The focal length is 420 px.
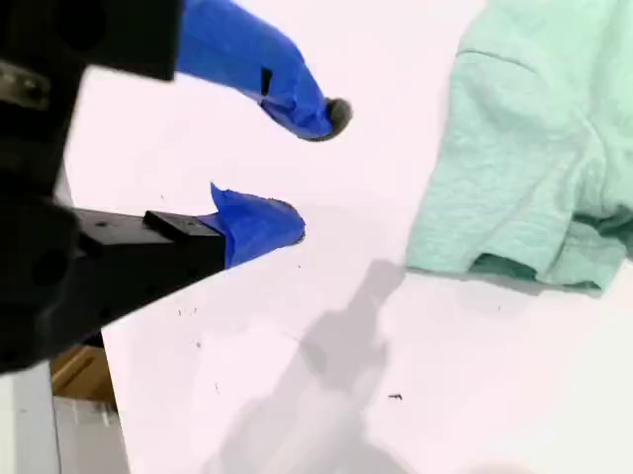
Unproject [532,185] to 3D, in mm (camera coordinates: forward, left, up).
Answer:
(145, -65, 16)

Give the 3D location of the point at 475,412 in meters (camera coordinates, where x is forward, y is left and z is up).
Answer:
(0.136, -0.043, -0.064)

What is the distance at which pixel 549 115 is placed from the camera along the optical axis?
0.152 meters

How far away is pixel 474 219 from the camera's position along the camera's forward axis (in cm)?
15.7

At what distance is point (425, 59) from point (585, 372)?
0.548 ft

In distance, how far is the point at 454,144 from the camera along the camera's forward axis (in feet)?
0.576

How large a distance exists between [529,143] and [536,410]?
97 mm

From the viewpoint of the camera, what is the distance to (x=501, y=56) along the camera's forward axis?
0.169 metres

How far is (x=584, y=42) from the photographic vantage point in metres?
0.160

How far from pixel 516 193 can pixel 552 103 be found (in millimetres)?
38

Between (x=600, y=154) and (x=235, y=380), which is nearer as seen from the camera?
(x=600, y=154)

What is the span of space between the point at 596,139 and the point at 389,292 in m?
0.092

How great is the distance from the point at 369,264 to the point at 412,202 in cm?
3.5

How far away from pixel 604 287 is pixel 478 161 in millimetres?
67

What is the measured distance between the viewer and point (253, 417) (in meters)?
0.190

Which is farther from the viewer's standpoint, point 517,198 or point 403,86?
point 403,86

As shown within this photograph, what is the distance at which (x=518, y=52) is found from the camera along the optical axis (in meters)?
0.167

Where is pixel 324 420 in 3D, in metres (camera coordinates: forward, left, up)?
(0.167, 0.005, -0.082)

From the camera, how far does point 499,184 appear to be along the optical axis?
156 mm

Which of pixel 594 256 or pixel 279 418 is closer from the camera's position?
pixel 594 256

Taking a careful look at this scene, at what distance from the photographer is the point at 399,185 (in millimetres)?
194
